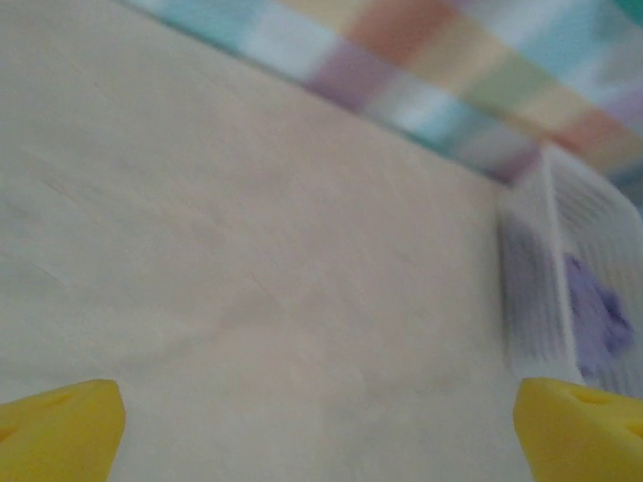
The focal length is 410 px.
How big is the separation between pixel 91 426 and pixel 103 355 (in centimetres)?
24.4

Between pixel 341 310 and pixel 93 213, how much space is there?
0.795 ft

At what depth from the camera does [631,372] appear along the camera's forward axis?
60.9 centimetres

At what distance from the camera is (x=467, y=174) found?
630mm

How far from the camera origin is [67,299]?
293 millimetres

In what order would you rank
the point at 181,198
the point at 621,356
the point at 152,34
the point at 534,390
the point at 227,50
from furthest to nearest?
1. the point at 621,356
2. the point at 227,50
3. the point at 152,34
4. the point at 181,198
5. the point at 534,390

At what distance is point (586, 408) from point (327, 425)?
329 millimetres

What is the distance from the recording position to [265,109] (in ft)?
1.489

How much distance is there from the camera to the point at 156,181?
358 millimetres

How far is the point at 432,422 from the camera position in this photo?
0.437 meters

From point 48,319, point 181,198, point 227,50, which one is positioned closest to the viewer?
point 48,319

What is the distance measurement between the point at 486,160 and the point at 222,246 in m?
0.465

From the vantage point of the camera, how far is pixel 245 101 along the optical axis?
442 mm

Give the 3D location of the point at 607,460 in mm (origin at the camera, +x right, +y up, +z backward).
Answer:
(46, -36, -66)

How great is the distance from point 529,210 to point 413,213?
177 millimetres

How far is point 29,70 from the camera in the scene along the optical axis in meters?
0.330

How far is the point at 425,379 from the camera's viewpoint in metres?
0.451

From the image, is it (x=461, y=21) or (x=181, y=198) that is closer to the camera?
(x=181, y=198)

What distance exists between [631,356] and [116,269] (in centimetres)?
70.9

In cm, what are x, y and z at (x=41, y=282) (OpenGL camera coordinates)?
(-19.9, -2.9, -28.7)

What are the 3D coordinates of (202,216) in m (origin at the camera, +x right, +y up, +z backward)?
(-0.107, 0.022, -0.372)

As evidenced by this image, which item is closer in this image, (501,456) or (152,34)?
(152,34)

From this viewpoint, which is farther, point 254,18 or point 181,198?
point 254,18
